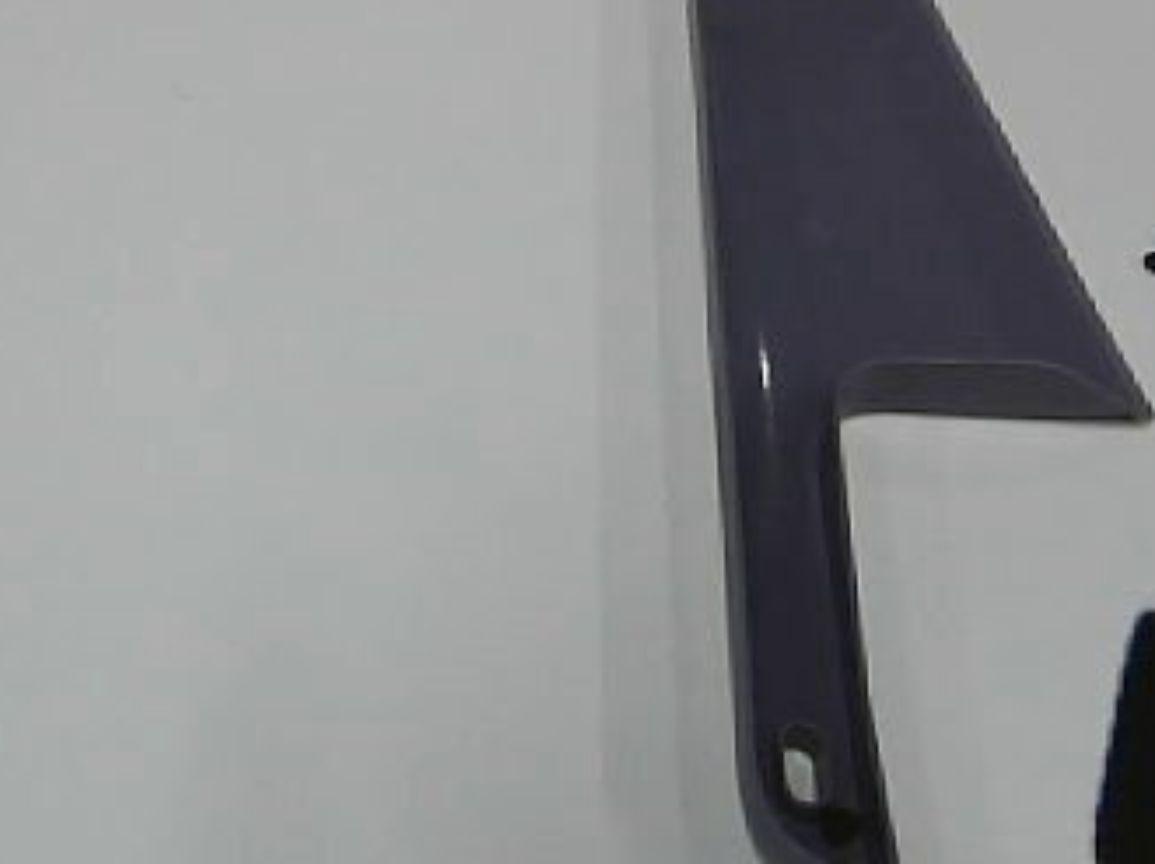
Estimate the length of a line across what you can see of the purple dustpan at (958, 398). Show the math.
Real span ~ 11.5 cm
Edges: (713, 410), (1143, 389)
Apparent span = sqrt((1143 - 713)**2 + (410 - 389)**2) = 431 px
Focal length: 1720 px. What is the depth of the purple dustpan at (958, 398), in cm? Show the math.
Distance = focal length * real span / apparent span = 1720 * 11.5 / 431 = 45.9 cm
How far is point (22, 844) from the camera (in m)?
0.38
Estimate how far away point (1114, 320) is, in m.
0.48
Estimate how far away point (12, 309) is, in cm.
48.5
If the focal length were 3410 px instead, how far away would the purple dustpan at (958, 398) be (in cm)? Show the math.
Distance = focal length * real span / apparent span = 3410 * 11.5 / 431 = 91.0 cm
